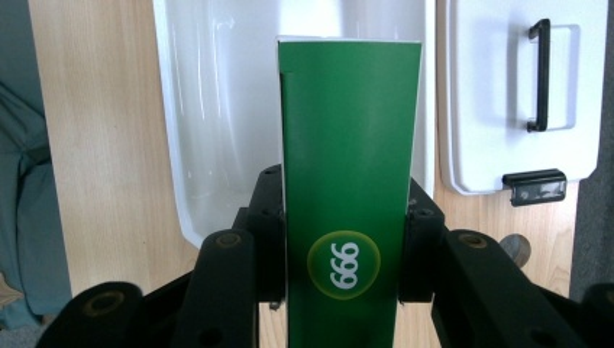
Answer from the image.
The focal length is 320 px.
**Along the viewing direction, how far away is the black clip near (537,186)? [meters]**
0.337 m

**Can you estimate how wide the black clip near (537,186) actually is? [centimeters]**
3.6 cm

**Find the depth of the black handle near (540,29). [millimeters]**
302 mm

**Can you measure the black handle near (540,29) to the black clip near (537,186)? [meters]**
0.158 m

